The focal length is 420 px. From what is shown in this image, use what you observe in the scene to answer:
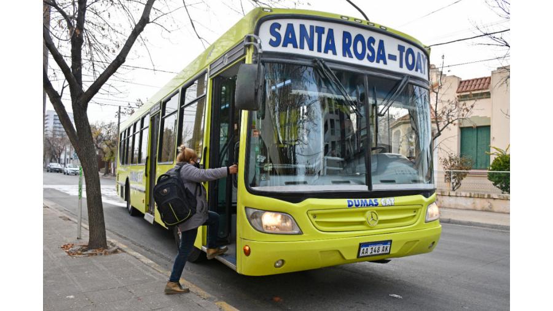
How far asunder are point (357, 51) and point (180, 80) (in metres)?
3.68

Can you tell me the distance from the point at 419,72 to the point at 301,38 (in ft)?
5.61

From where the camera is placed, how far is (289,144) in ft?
14.1

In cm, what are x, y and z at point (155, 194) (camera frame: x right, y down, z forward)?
(-138, 45, 479)

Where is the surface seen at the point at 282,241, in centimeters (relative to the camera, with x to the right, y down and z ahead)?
(6, 84, 411)

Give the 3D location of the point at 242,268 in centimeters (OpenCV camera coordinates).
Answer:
(-35, 116, 429)

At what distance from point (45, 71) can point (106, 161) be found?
45.8 metres

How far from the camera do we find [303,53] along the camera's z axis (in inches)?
174

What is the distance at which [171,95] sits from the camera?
781 cm

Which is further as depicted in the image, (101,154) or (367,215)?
(101,154)

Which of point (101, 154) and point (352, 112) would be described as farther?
point (101, 154)

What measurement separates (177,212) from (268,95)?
1699 mm

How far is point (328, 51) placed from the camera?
179 inches

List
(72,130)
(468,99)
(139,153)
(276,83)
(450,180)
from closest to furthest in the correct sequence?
(276,83) → (72,130) → (139,153) → (450,180) → (468,99)

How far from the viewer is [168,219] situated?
4758 mm

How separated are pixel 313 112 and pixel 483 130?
62.8ft

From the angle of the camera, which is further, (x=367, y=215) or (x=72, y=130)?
(x=72, y=130)

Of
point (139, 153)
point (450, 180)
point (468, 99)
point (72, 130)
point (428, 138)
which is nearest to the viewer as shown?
point (428, 138)

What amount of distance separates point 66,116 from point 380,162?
542 centimetres

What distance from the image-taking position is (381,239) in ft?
14.9

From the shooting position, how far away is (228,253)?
5.09 metres

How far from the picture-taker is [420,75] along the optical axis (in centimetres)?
521

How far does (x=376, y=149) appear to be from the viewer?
4688 mm
